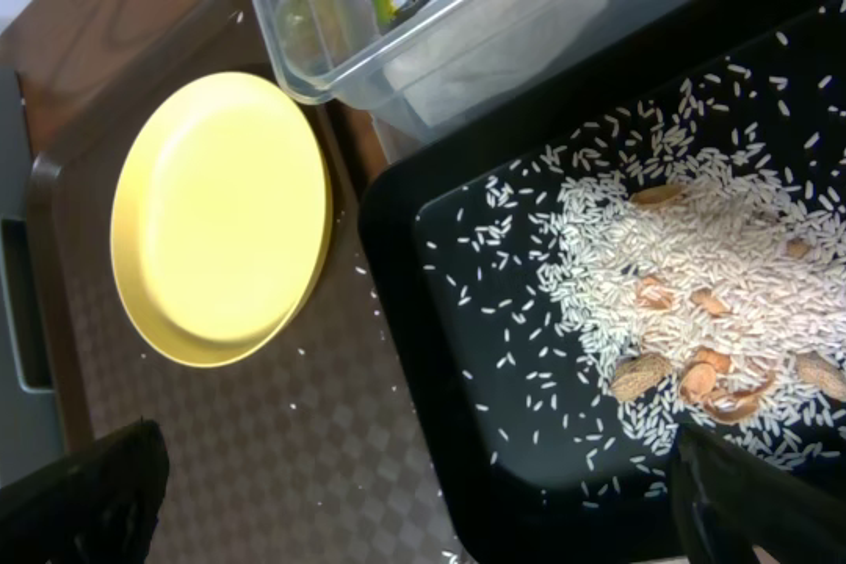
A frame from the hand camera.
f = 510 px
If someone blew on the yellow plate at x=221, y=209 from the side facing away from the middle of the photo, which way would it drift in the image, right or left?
right
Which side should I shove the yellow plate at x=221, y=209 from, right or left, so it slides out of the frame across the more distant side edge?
left
